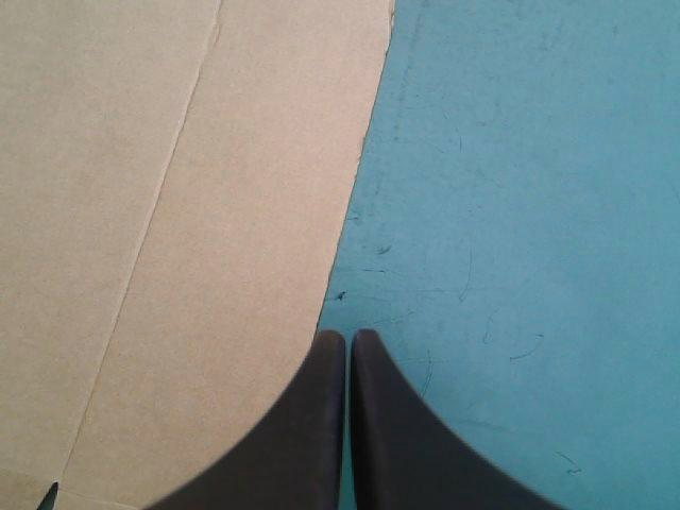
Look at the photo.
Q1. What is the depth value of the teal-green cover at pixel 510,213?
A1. 28.1 cm

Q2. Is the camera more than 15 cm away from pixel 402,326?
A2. yes

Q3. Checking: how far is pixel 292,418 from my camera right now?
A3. 8.2 cm

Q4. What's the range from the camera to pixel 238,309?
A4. 26.6 cm

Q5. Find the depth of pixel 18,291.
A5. 26.2 cm

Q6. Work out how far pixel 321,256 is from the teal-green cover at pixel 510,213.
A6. 10.4 cm

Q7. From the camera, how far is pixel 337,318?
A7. 26.9 cm

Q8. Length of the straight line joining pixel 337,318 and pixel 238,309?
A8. 5.0 cm

